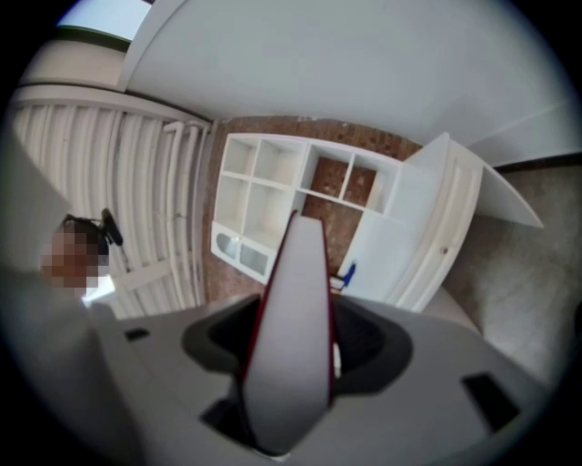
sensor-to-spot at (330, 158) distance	36.3 inches
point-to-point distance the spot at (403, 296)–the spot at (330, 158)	37.0 inches
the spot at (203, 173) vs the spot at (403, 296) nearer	the spot at (403, 296)
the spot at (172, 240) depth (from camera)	48.7 inches
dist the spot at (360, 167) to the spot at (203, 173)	66.4 inches
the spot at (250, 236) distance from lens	38.2 inches
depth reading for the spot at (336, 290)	38.9 inches
